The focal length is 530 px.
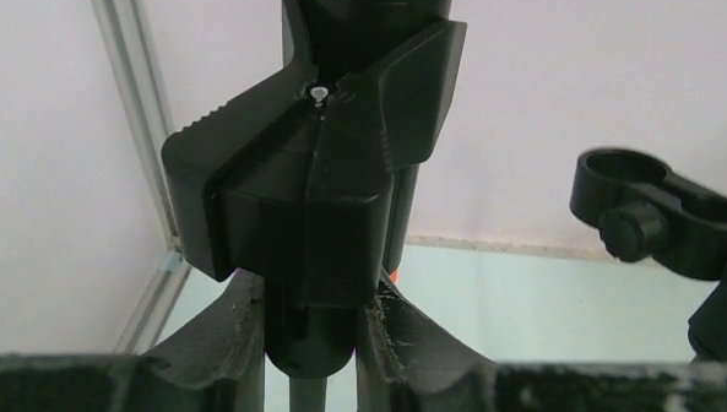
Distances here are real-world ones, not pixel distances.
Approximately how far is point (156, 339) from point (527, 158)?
1.279 feet

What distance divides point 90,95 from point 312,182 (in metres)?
0.428

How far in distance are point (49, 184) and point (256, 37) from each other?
0.213 meters

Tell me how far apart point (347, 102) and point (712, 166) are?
0.516 meters

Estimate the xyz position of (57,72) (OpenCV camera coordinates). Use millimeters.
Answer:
(-236, -102, 386)

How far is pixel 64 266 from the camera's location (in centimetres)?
41.5

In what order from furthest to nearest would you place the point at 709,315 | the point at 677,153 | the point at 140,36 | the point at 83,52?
the point at 677,153, the point at 140,36, the point at 83,52, the point at 709,315

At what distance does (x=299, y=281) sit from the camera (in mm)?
91

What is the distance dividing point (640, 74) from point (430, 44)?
407 millimetres

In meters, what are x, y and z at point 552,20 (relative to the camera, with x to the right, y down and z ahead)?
(0.150, -0.149, 0.431)

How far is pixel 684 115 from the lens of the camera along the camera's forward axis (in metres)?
0.473

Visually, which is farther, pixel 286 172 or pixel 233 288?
pixel 233 288

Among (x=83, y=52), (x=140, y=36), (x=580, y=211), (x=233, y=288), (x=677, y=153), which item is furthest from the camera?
(x=677, y=153)

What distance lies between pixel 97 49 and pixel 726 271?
1.514 ft

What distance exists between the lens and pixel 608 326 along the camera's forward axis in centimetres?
49.7

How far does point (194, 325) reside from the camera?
9.1cm

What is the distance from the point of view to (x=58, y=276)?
16.08 inches

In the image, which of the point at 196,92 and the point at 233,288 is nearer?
the point at 233,288

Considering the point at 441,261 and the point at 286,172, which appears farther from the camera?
the point at 441,261

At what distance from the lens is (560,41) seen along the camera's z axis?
44.1cm

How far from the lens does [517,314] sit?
1.658ft

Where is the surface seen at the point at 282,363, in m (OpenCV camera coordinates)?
(-0.019, 0.037, 0.123)

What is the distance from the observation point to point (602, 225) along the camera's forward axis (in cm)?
17.1
